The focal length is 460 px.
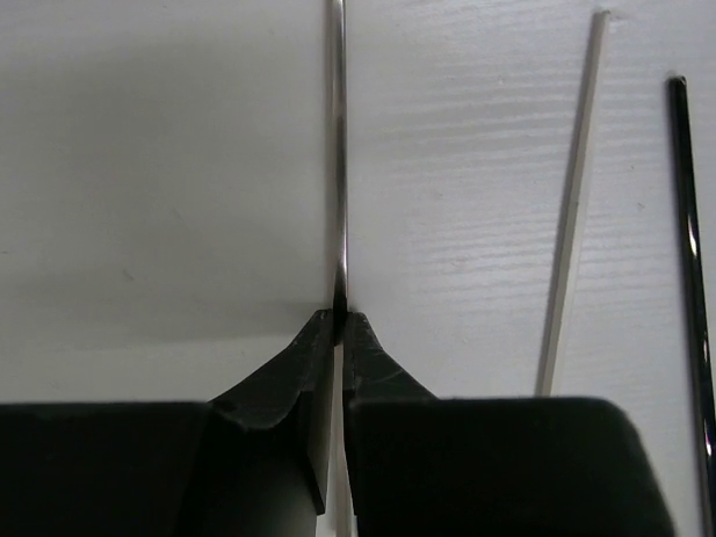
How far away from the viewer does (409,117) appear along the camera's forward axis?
0.13m

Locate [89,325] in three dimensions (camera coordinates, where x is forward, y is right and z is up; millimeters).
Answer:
(149, -89, -19)

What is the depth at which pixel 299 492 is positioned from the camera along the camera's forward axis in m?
0.07

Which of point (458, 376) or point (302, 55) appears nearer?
point (302, 55)

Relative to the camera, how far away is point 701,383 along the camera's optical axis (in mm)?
172

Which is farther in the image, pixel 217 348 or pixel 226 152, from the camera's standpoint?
pixel 217 348

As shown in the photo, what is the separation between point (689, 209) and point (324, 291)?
4.65 inches

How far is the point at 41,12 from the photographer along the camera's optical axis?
11.1cm

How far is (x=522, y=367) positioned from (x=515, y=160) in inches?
3.02

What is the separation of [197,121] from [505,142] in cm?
8.6

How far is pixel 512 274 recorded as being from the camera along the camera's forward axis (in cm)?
14.9

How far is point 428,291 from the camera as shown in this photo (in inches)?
5.91

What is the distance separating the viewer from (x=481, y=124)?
12.8 centimetres

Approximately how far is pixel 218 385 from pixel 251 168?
0.08 metres

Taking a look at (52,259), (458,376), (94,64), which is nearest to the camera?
(94,64)

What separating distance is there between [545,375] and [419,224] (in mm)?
79

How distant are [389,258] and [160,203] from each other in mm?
71

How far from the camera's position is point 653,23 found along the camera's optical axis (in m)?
0.12

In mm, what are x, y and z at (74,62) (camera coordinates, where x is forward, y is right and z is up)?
(116, -73, 53)

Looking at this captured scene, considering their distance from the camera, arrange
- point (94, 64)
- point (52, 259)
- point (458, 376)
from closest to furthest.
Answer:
point (94, 64), point (52, 259), point (458, 376)

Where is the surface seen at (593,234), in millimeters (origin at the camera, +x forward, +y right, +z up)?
(145, 75, 11)

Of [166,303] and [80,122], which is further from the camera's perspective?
[166,303]

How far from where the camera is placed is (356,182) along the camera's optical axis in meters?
0.13
